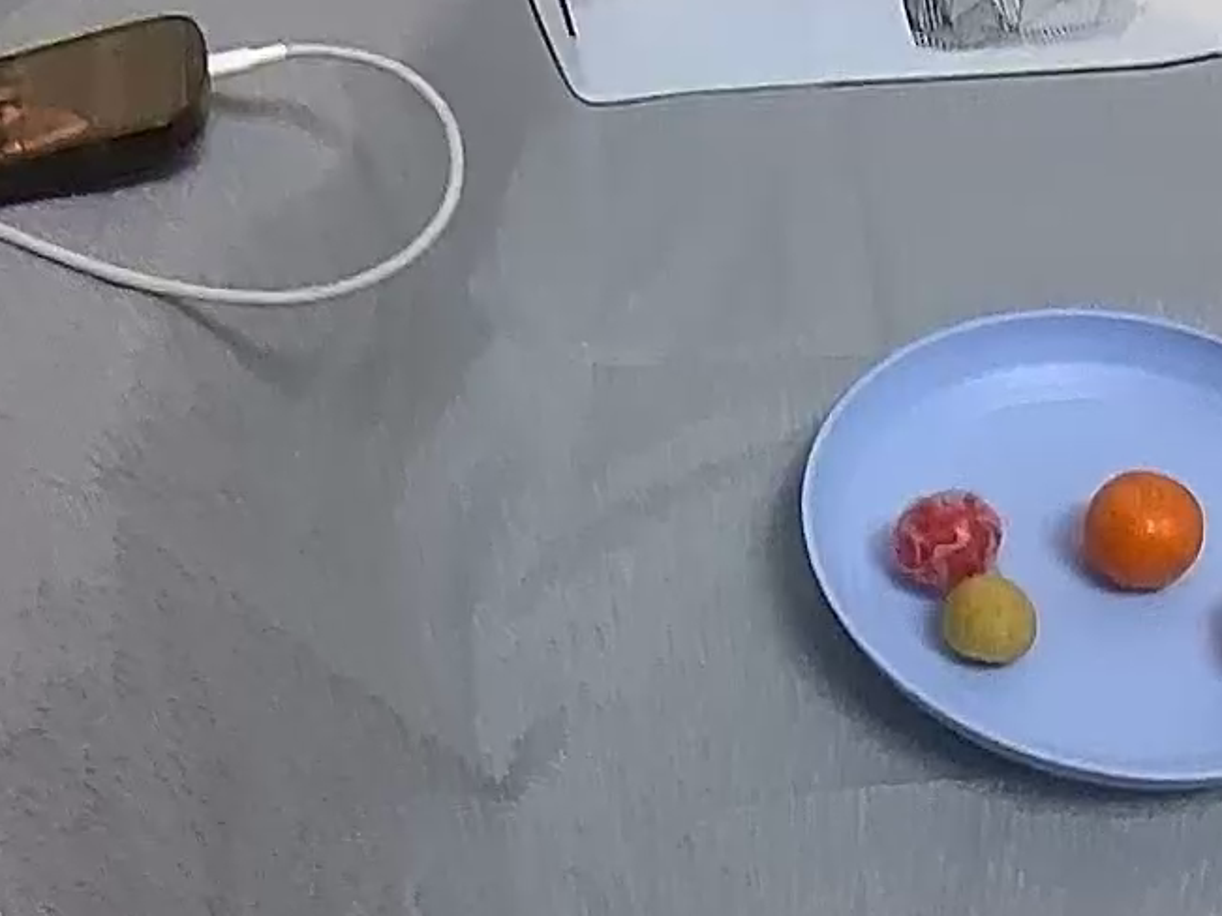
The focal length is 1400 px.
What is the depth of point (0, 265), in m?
0.312
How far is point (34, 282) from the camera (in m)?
0.310
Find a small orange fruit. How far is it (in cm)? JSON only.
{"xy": [1144, 524], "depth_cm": 40.5}
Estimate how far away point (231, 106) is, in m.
0.366
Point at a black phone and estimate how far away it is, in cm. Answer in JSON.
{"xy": [102, 109], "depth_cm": 33.2}
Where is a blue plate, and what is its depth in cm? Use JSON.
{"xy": [1040, 406], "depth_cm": 46.6}
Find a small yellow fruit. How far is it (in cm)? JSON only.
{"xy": [988, 618], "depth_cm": 39.5}
